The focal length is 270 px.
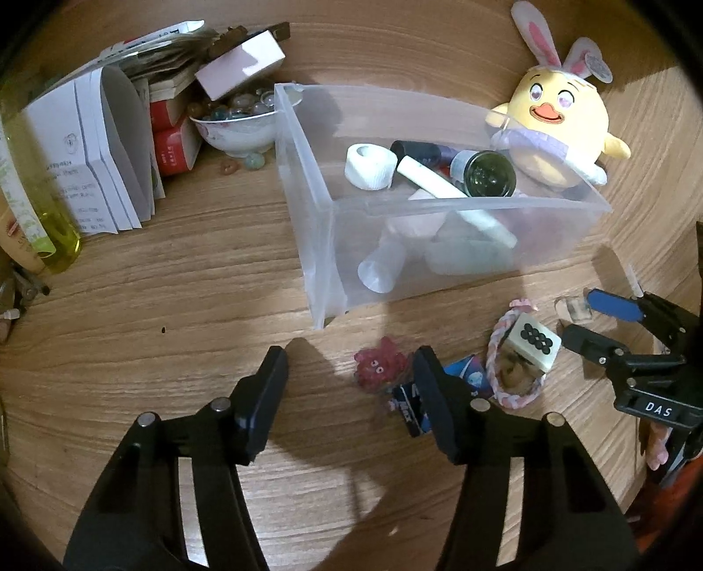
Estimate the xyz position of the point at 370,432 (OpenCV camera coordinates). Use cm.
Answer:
(0.9, 6.8, 11.1)

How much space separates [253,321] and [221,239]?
6.8 cm

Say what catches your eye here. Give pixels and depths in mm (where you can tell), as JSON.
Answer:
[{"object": "yellow chick plush", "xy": [558, 128], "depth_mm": 207}, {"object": "blue packet", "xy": [466, 371]}, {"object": "yellow bottle", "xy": [48, 220]}, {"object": "mahjong tile", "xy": [534, 341], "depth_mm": 126}, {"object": "red toy", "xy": [379, 361], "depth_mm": 128}, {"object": "tape roll", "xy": [369, 166], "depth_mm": 186}]

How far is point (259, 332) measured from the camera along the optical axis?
133 mm

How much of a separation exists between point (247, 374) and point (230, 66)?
0.228 m

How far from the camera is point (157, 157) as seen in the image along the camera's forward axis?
0.163 meters

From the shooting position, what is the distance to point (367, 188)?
7.84 inches

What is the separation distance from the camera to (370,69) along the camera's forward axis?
0.792ft

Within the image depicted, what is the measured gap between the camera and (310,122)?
0.622 feet

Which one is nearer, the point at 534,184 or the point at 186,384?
the point at 186,384

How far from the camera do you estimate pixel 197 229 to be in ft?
0.551

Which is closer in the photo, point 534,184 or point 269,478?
point 269,478

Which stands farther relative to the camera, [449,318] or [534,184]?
[534,184]

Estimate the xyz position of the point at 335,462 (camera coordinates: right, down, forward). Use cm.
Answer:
(-0.7, 7.9, 10.1)

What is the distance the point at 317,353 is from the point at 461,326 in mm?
85

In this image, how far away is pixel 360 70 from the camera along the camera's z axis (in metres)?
0.240

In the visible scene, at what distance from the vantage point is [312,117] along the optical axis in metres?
0.186

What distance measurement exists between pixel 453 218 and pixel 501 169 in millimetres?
104
